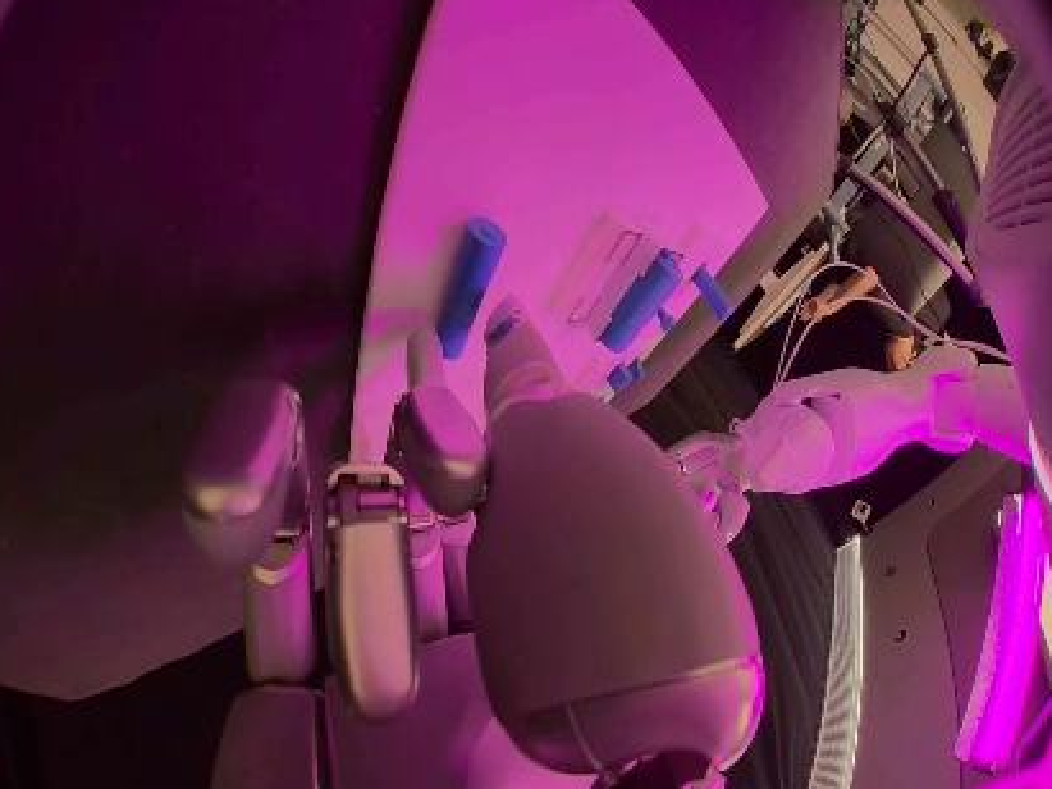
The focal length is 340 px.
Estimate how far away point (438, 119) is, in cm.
7.8
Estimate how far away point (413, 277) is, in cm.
11.6
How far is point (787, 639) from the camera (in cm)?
125.3
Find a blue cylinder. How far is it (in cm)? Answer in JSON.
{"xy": [643, 300], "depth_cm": 18.7}
